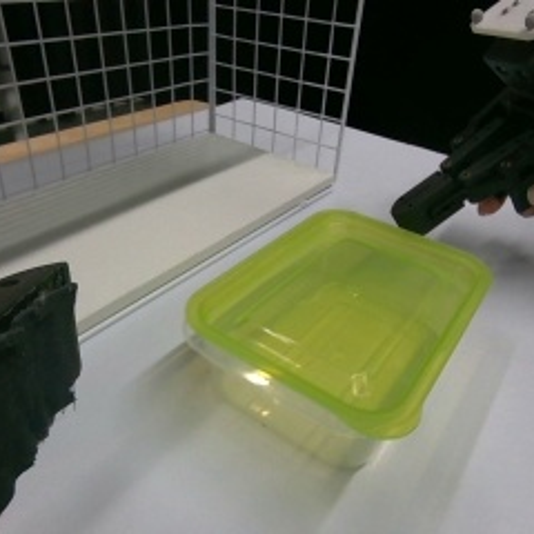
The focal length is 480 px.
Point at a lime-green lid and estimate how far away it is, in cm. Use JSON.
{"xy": [341, 310], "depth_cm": 29.7}
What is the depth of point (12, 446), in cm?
7.0
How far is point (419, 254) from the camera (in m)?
0.294
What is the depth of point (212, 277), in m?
0.328
